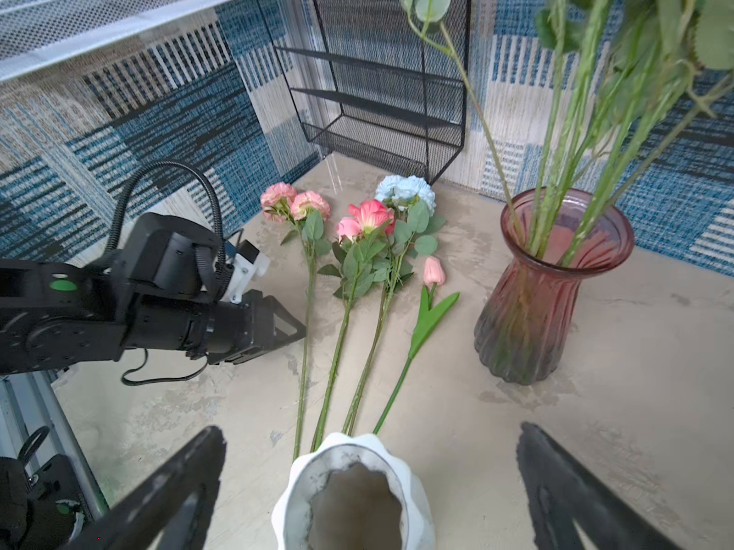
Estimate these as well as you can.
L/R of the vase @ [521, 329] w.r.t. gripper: right
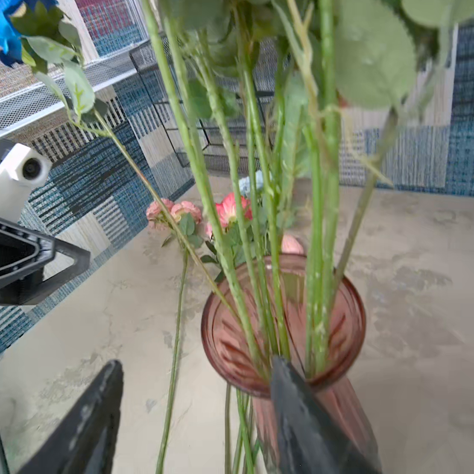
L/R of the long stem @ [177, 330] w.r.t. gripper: left
